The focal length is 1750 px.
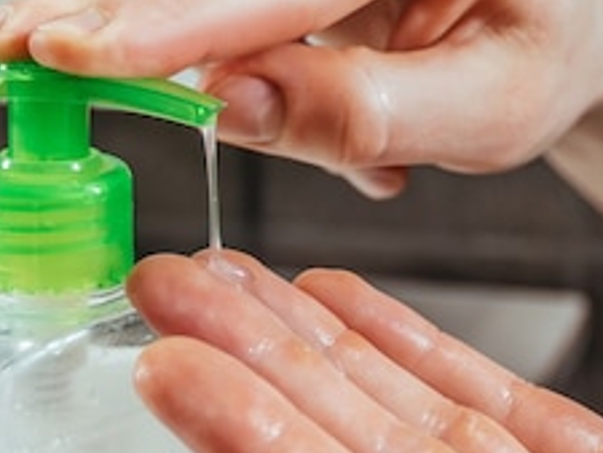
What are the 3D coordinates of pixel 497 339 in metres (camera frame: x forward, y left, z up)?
(1.12, -0.13, -0.07)

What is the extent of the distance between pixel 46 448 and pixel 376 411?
0.09m

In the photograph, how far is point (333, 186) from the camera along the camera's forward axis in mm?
1185

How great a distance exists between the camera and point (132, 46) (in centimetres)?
48

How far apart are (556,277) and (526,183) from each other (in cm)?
7

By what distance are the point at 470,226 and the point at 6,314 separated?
2.43ft

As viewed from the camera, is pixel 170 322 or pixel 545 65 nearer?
pixel 170 322

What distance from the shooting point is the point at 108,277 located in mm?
488

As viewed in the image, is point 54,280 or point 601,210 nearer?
point 54,280

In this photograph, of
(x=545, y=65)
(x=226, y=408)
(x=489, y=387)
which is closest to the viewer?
(x=226, y=408)

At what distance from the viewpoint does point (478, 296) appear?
120 centimetres

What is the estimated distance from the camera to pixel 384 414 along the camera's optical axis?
50 centimetres

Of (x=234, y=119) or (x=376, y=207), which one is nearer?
(x=234, y=119)

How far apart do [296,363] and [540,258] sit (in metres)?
0.74

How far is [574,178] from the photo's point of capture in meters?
1.15

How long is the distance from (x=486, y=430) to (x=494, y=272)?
26.8 inches

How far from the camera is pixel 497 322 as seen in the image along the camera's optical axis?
116cm

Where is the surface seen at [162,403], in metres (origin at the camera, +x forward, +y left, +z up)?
(0.43, 0.03, -0.04)

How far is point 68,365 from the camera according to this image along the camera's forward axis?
49 centimetres

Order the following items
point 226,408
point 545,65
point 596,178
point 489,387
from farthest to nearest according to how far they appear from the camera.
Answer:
point 596,178 > point 545,65 > point 489,387 > point 226,408

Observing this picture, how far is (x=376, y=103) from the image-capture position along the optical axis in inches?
24.1

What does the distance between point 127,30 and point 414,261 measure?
734mm

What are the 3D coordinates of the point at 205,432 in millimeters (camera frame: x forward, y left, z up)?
(431, 24, -51)
